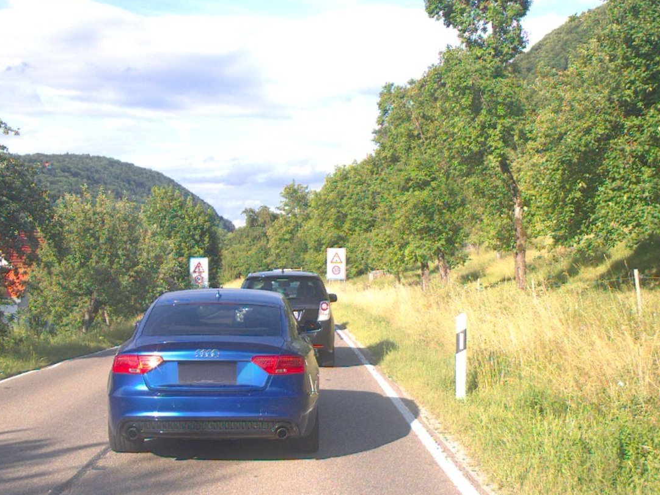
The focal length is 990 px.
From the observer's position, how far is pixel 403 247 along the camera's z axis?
46092 mm

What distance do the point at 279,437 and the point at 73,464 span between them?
1.71m

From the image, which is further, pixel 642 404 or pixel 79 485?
pixel 642 404

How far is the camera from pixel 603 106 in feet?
70.3

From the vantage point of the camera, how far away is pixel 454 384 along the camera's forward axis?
13086 mm

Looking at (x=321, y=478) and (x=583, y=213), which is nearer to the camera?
(x=321, y=478)

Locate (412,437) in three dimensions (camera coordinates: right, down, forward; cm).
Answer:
(80, 174, 948)

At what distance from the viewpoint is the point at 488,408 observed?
1084 cm

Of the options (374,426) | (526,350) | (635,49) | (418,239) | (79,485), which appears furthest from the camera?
(418,239)

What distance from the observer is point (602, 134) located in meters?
21.3

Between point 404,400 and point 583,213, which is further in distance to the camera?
point 583,213

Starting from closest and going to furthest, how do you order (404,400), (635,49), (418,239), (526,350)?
(404,400) < (526,350) < (635,49) < (418,239)

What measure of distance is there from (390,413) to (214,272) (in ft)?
207

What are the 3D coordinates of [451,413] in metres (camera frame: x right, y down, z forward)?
(1.34, 1.75, 10.86)

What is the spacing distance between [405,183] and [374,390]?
2650 cm

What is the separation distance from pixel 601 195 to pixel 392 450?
14341mm

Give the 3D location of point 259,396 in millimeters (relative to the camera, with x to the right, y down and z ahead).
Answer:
(-550, 1110, 7657)

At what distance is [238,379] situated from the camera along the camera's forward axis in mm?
7825

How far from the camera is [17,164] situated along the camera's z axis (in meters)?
25.2

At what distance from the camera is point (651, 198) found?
2061 centimetres

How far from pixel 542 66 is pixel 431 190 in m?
16.1

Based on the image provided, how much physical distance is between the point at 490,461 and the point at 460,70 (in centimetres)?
1852

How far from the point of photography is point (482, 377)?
42.0 feet
